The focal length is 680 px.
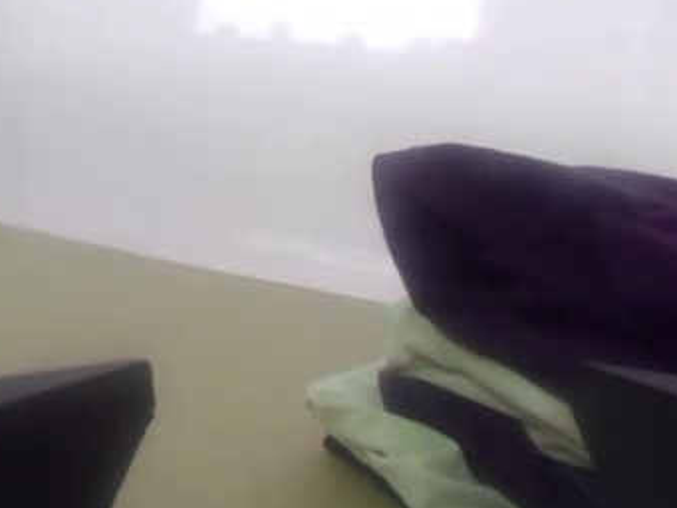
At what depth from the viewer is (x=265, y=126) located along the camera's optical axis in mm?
694

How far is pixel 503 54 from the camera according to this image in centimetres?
61.8

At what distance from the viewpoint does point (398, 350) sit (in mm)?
327

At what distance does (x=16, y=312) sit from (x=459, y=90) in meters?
0.443

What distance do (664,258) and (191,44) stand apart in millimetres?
593

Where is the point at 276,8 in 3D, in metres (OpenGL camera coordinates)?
(-0.064, 0.248, -0.661)

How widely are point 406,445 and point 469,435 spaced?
29mm

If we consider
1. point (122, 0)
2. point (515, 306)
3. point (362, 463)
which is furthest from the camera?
point (122, 0)

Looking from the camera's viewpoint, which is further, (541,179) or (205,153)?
(205,153)

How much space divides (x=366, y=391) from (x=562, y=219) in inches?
5.62

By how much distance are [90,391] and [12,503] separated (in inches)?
0.80

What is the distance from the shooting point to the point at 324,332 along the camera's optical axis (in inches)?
19.97

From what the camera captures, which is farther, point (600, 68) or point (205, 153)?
point (205, 153)

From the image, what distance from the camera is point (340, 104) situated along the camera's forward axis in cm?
66.9

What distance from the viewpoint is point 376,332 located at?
0.516m

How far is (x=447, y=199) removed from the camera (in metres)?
0.291

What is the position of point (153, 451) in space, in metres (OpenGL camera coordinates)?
(-0.096, -0.103, -0.336)

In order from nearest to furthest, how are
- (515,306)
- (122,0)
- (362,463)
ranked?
(515,306) → (362,463) → (122,0)

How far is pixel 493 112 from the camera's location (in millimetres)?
634

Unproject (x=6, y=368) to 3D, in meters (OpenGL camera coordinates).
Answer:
(-0.207, -0.074, -0.387)

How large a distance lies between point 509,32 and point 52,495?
61.8 centimetres

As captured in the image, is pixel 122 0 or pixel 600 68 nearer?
pixel 600 68

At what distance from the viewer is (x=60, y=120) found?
75.7cm
